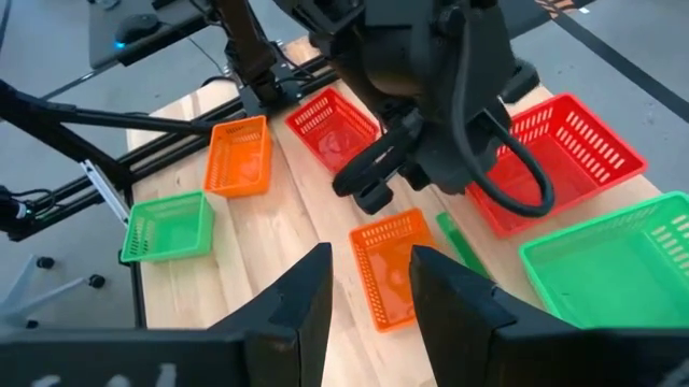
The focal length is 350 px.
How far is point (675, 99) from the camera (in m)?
1.421
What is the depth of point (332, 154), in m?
0.665
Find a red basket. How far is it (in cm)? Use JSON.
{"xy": [585, 156], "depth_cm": 39.8}
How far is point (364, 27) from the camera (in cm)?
21.5
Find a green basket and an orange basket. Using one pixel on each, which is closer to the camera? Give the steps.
Green basket: pixel (170, 220), depth ≈ 68.6 cm
Orange basket: pixel (383, 240), depth ≈ 55.9 cm
Depths: 55.9 < 68.6
Answer: orange basket
